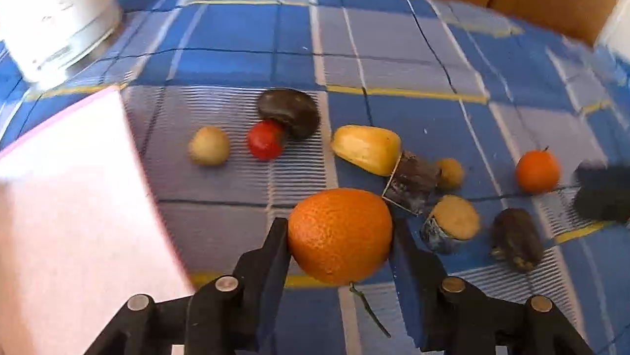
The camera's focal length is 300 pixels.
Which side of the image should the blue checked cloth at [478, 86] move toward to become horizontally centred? left
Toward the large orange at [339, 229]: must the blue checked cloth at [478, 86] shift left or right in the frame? left
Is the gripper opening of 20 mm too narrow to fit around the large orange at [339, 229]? yes
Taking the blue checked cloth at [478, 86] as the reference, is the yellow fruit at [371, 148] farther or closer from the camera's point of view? closer
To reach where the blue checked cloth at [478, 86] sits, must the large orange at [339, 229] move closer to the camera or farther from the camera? farther
